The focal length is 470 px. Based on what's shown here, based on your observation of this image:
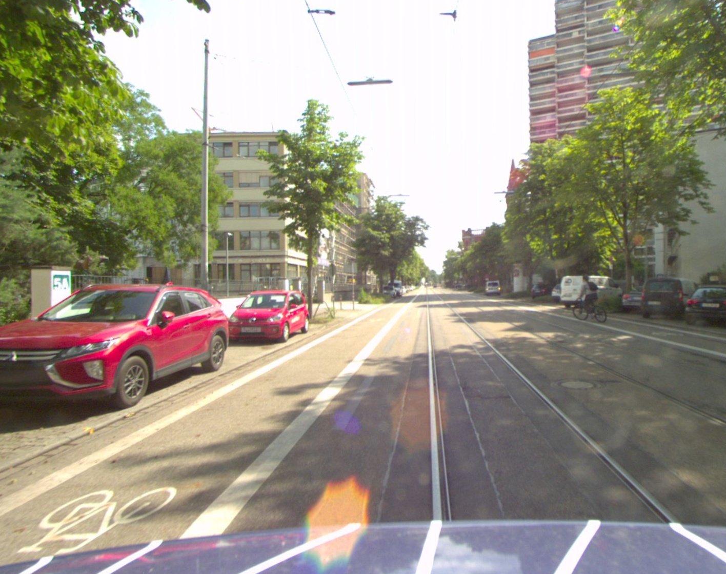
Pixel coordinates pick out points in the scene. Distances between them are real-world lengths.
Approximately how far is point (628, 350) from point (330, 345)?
312 inches

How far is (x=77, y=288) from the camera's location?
1336cm

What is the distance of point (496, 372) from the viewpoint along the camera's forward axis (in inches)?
328

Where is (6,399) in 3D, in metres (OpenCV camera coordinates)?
(-3.90, 1.27, 5.99)

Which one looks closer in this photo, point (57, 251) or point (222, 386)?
point (222, 386)

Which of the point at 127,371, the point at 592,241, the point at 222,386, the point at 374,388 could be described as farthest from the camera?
the point at 592,241

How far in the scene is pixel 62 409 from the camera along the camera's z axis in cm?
605

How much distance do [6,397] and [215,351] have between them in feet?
12.1

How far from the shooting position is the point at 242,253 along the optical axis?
62871 mm

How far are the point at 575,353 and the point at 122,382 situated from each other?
8609 mm

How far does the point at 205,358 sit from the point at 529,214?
35641 mm

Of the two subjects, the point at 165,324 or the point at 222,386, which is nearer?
the point at 165,324

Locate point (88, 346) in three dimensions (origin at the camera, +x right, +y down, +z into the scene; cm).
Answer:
(-331, 74, 644)

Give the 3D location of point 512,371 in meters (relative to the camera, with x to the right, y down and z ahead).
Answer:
(2.86, 1.59, 8.43)

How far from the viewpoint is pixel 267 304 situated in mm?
15689

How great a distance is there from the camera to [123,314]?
28.5 feet

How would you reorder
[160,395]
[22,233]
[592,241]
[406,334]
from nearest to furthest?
[160,395] < [406,334] < [22,233] < [592,241]

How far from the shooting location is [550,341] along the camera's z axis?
40.0ft

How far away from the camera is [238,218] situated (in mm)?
62912

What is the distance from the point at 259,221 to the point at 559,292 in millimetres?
41037

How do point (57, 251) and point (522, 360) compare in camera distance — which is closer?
point (522, 360)

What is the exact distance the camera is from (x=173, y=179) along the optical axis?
2799 cm

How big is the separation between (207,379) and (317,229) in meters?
11.7
